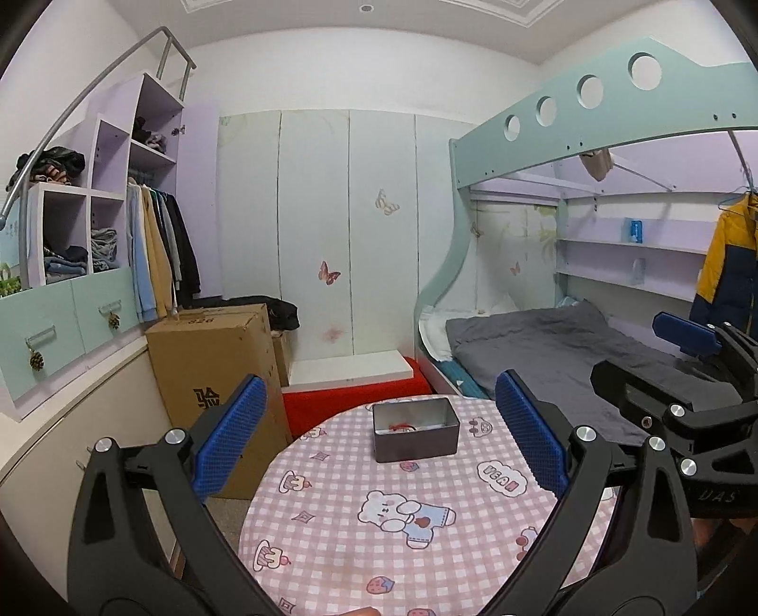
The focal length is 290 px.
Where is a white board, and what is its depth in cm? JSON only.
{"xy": [383, 142], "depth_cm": 154.8}
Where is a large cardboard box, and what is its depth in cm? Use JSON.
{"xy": [203, 354], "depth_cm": 84.9}
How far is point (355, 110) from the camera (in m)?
1.484
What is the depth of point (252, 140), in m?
1.391
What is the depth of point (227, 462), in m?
0.076
